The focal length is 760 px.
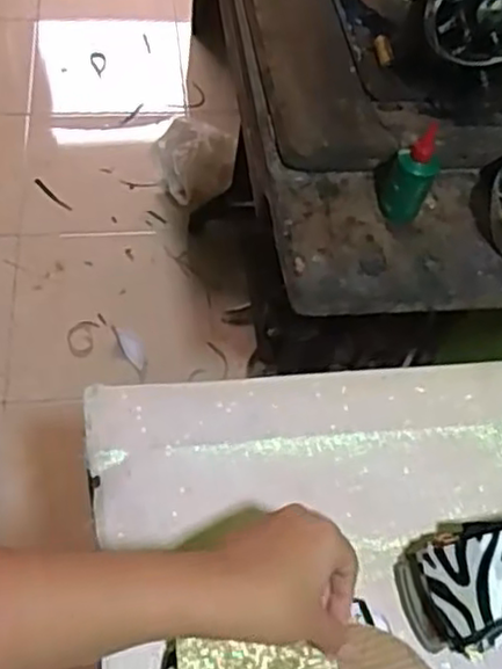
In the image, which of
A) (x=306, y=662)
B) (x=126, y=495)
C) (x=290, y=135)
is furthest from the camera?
(x=290, y=135)

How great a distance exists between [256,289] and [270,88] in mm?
761

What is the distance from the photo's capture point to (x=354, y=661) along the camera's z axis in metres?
0.499

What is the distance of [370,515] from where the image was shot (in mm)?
622

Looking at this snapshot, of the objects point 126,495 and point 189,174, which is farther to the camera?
point 189,174

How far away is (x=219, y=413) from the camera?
63.1 centimetres

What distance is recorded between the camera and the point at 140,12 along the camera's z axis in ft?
7.578

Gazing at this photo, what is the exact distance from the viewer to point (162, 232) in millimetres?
1709

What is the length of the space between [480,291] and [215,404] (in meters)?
0.299

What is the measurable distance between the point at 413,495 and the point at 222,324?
101.7 cm

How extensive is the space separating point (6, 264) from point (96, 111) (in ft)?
1.869

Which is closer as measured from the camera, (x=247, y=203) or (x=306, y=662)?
(x=306, y=662)

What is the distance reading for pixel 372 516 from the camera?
2.038 feet

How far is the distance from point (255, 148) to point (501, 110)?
28.7 centimetres

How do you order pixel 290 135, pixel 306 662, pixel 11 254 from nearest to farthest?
pixel 306 662 → pixel 290 135 → pixel 11 254

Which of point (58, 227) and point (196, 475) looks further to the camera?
point (58, 227)

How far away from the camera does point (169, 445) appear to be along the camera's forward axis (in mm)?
616

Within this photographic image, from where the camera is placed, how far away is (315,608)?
455 millimetres

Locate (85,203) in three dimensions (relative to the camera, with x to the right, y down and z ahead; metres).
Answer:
(-0.387, -0.305, 1.726)

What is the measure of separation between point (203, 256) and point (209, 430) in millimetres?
1071

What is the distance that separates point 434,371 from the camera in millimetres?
680

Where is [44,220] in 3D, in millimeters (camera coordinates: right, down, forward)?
(-471, -259, 1689)

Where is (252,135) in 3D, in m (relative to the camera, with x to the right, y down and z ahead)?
(0.002, -0.233, 0.864)
